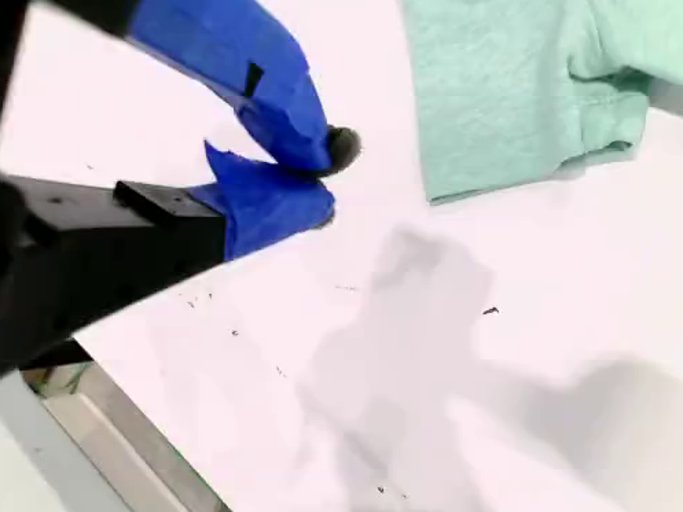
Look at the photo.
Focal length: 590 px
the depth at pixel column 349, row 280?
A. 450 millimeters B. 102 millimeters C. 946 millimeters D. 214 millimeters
D
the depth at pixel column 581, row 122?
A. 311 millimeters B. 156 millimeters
B
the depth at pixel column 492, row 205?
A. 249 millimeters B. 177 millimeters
B
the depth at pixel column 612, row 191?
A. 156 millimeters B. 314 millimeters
A
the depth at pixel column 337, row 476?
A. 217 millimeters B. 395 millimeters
A
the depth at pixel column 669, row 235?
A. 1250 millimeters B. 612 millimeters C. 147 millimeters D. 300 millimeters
C
